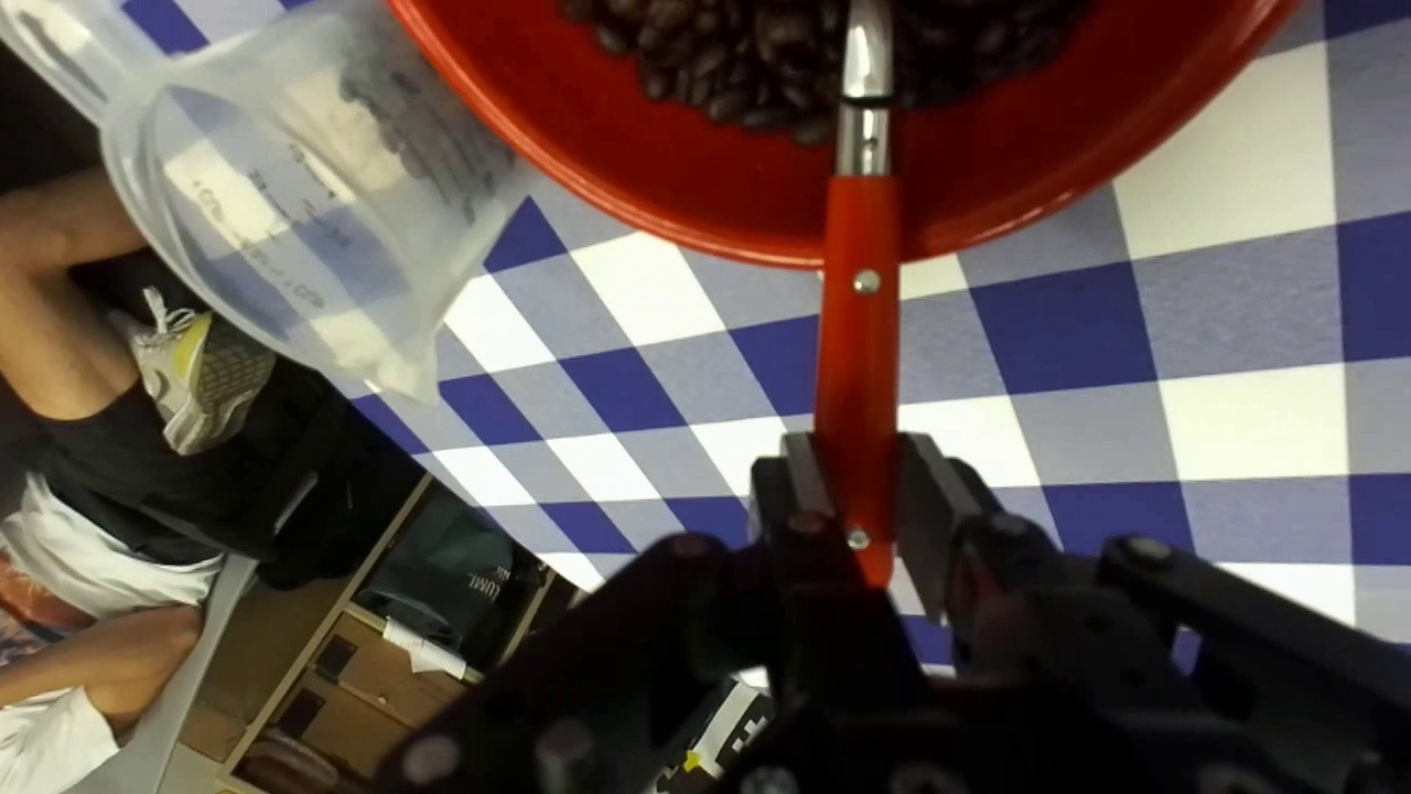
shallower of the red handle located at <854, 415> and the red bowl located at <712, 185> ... red handle
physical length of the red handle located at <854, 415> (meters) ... 0.07
